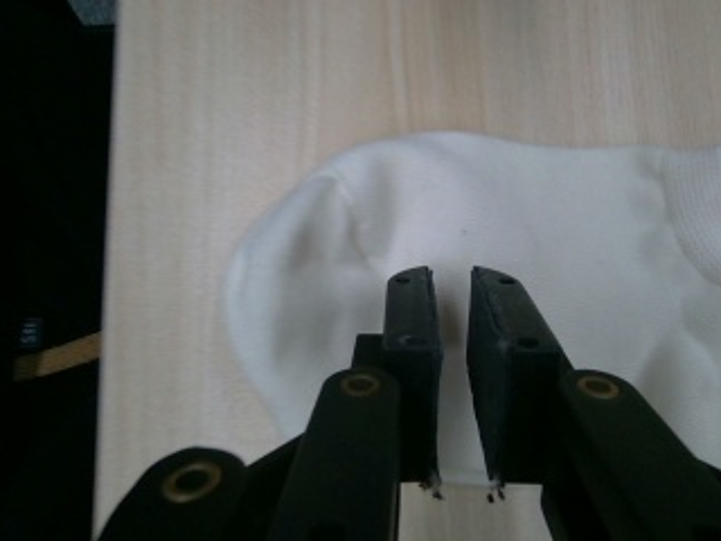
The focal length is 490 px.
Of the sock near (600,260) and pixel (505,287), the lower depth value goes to pixel (505,287).
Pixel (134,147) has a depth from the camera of 14.6 cm.
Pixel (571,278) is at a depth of 12.7 cm.
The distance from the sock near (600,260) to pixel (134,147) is 13.5 cm.
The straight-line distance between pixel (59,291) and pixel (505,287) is 22.9 cm.
